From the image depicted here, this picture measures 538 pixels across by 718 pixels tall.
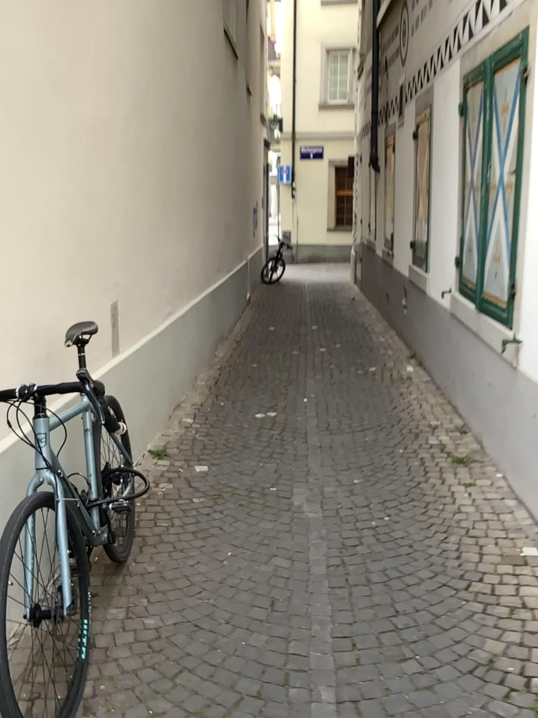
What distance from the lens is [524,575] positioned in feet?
9.71

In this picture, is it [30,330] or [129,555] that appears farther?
[129,555]

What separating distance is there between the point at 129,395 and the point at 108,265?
0.86 m

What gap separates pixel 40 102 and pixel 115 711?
2162mm

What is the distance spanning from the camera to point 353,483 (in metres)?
4.04

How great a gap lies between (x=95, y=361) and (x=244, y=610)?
4.95ft

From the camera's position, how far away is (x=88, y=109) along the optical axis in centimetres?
332

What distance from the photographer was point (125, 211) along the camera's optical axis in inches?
156

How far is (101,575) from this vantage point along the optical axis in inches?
115

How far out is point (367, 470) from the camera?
4.23 meters

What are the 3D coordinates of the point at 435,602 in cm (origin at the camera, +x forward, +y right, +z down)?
(280, 64, 93)

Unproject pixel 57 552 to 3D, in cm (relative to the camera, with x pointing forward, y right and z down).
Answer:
(213, -62, 56)

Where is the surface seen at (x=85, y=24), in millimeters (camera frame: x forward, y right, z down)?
(3248, -833, -1516)

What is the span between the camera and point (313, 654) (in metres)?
2.50

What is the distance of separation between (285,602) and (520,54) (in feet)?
9.65

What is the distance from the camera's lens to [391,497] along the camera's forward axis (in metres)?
3.84

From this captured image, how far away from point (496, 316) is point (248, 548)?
2120 mm

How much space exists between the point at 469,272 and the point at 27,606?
3.58 m

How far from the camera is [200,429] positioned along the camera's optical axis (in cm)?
495
